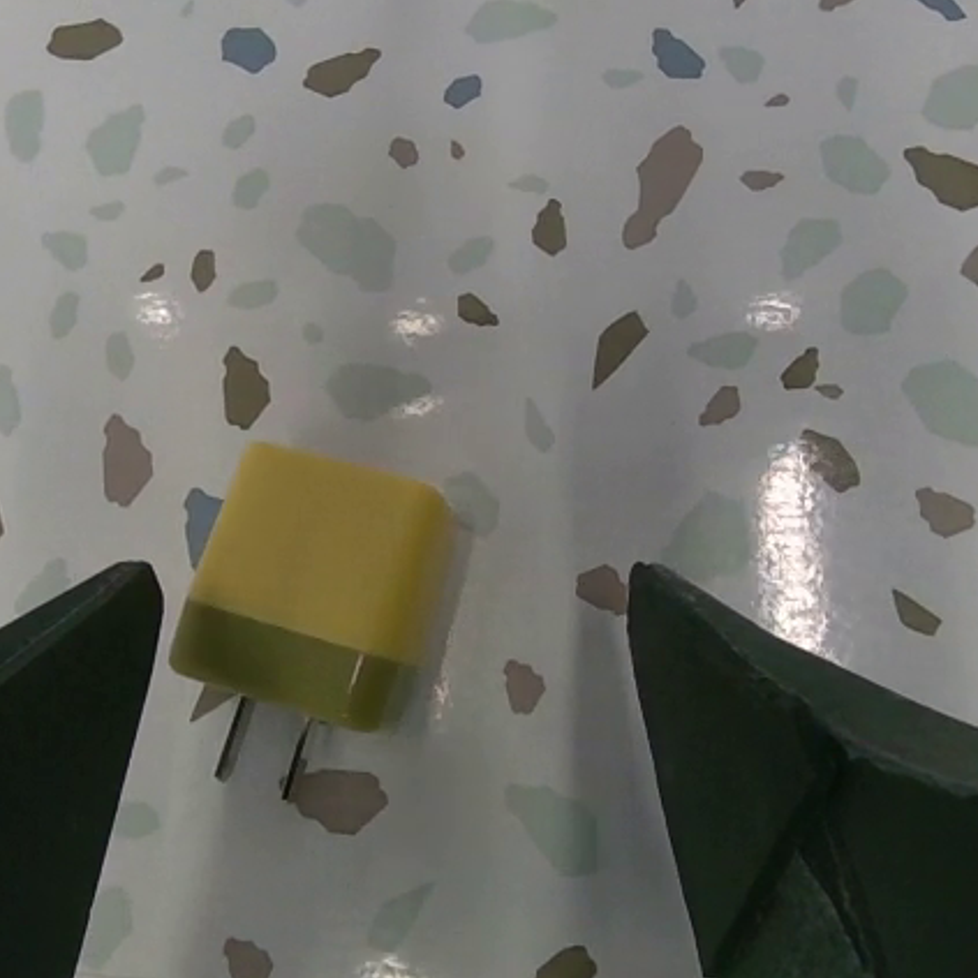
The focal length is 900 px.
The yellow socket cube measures 0.04 m across.
